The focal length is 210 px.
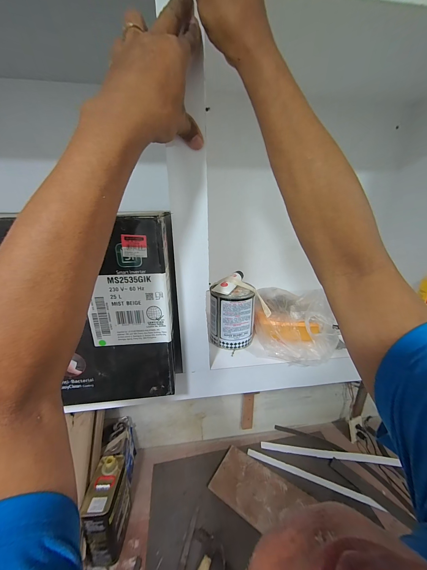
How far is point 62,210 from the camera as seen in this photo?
161 mm

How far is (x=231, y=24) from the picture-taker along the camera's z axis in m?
0.20

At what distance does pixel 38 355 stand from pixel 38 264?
0.220ft

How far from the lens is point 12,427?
0.14m

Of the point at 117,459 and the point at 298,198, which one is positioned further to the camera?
the point at 117,459

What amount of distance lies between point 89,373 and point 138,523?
2.801 ft

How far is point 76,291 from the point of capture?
0.17 metres

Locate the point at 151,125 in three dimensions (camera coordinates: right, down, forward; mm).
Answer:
(-57, -146, 193)

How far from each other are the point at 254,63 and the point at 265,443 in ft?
4.30

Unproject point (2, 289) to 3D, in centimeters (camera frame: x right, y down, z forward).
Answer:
(-14.5, 0.3, 14.5)

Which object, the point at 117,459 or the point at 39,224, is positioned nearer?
the point at 39,224

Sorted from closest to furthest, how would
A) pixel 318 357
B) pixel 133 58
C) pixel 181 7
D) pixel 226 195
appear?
1. pixel 133 58
2. pixel 181 7
3. pixel 318 357
4. pixel 226 195

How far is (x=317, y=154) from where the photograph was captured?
210 millimetres

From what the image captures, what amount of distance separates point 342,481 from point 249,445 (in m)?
0.39

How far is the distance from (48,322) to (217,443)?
1177 millimetres

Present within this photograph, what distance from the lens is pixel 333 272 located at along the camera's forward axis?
23.6cm

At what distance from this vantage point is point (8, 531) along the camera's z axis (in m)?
0.12

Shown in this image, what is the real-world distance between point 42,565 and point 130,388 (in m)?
0.24

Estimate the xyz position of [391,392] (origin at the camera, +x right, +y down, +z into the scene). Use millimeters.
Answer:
(155, 93, 185)

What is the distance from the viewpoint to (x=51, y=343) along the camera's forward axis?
163 millimetres

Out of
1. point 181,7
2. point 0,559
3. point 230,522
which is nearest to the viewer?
point 0,559

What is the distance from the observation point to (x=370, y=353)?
20.0 cm

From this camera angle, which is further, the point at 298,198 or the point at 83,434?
the point at 83,434
